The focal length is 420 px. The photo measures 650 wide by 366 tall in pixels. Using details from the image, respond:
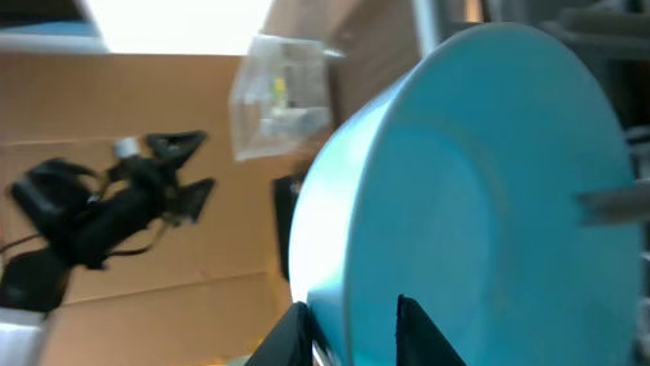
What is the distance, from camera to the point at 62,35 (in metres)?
1.051

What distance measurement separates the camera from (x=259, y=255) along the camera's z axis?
116.0cm

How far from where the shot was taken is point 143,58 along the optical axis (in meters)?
1.108

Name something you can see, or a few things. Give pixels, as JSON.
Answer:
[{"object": "light-blue bowl", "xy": [476, 213]}]

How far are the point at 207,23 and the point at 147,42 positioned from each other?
193 millimetres

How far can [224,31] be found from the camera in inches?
40.81

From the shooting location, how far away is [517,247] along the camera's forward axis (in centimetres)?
16.2

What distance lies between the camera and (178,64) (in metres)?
1.131

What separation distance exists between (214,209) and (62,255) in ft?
2.132

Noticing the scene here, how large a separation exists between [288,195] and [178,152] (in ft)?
0.894

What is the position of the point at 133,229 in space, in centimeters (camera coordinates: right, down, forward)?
(-23.9, 5.8, 53.0)

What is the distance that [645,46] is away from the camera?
0.143 m

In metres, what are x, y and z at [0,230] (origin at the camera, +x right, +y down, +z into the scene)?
(-0.750, 0.111, 0.992)

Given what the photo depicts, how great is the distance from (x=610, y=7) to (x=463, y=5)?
0.223 feet

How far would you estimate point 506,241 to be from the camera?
0.162 meters

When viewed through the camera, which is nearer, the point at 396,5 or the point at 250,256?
the point at 396,5

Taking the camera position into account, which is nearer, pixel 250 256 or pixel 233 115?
pixel 233 115

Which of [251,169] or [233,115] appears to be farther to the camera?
[251,169]
